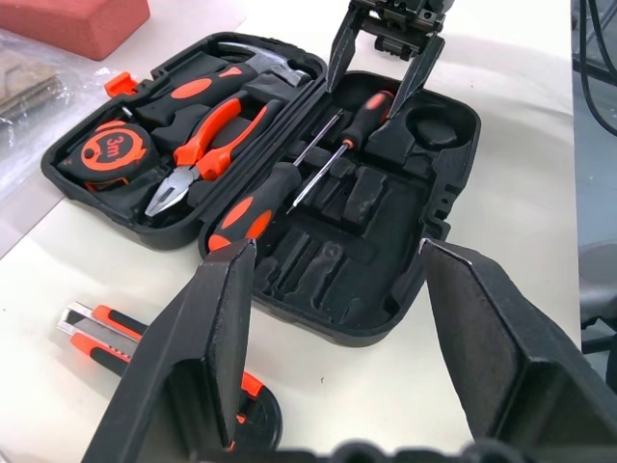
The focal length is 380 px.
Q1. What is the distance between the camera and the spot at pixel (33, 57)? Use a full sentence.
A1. In this image, the depth of the spot at pixel (33, 57) is roughly 40.0 centimeters.

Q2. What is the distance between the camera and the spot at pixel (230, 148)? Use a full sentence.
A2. In this image, the depth of the spot at pixel (230, 148) is roughly 29.4 centimeters.

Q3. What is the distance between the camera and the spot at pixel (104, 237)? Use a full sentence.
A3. In this image, the depth of the spot at pixel (104, 237) is roughly 28.9 centimeters.

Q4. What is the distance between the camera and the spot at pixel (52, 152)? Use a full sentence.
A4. In this image, the depth of the spot at pixel (52, 152) is roughly 30.3 centimeters.

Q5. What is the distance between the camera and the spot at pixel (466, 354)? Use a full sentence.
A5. In this image, the depth of the spot at pixel (466, 354) is roughly 7.7 centimeters.

